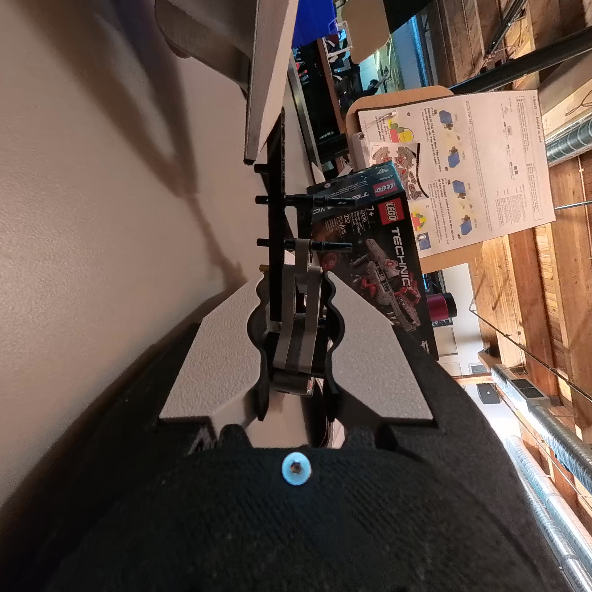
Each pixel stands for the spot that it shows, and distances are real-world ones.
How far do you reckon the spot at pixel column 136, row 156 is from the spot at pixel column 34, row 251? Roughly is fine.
6 cm

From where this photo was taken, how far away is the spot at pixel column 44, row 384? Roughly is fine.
6 cm

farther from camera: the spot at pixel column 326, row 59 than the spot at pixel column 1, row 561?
yes

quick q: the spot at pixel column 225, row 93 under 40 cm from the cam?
yes

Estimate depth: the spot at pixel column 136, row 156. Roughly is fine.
11 cm

